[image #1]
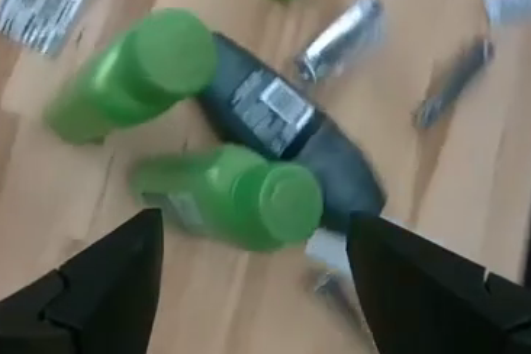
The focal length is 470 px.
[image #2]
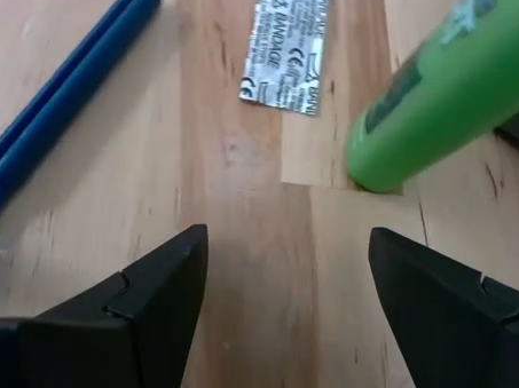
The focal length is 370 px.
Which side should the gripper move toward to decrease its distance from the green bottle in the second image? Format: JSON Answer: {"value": "right"}
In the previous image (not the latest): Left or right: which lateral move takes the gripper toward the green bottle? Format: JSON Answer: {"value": "left"}
